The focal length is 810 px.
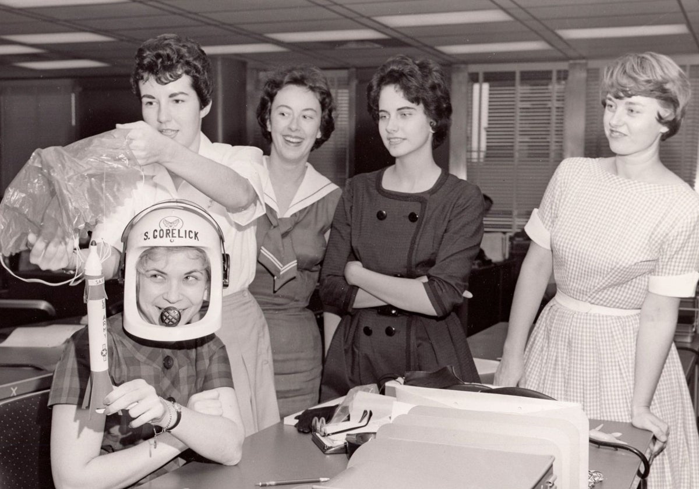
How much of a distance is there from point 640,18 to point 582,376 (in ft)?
14.9

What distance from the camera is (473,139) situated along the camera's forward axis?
27.4 ft

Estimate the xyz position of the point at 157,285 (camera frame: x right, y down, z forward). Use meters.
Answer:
(-0.36, 0.08, 1.51)

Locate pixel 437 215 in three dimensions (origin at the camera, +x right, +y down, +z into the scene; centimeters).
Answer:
(23, -8, 216)

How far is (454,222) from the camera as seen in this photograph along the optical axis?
2154mm

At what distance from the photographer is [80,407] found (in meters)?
1.44

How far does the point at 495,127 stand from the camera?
829 centimetres

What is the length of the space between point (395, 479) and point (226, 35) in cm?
604

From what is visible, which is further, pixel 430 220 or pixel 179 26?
pixel 179 26

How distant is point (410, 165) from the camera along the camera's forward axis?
7.27 ft

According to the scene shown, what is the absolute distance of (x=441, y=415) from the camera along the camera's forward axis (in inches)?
52.7

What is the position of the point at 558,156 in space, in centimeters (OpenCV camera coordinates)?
(208, -88, 805)

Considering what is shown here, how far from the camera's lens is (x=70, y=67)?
28.0ft

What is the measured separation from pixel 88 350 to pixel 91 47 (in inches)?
254

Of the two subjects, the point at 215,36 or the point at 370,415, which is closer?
the point at 370,415

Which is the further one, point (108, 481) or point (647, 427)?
point (647, 427)

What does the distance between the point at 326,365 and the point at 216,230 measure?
830 millimetres

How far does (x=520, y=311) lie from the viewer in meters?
2.06

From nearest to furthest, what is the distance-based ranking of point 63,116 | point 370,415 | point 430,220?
point 370,415
point 430,220
point 63,116

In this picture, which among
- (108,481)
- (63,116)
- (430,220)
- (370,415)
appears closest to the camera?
(108,481)

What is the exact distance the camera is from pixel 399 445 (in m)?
1.24

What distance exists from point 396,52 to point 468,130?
1370 millimetres

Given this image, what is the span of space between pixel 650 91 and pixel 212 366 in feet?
3.76
